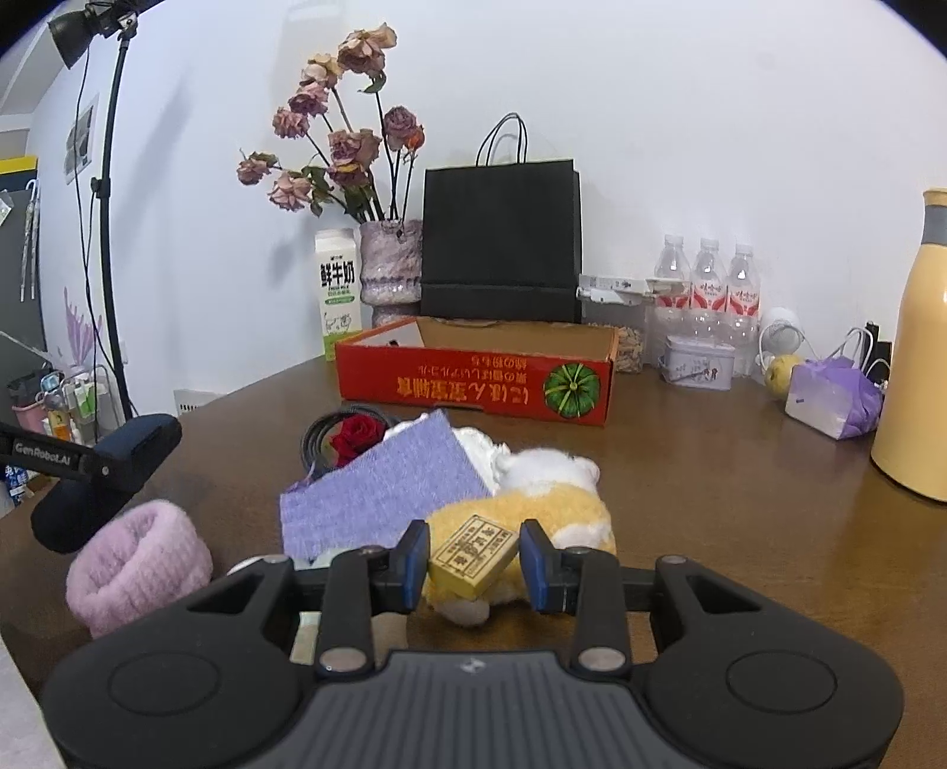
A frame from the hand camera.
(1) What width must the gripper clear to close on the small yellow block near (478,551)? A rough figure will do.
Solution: About 28 mm.
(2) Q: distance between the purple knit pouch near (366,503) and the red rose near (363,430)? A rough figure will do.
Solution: approx 78 mm
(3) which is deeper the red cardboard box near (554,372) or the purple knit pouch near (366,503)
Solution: Farther: the red cardboard box
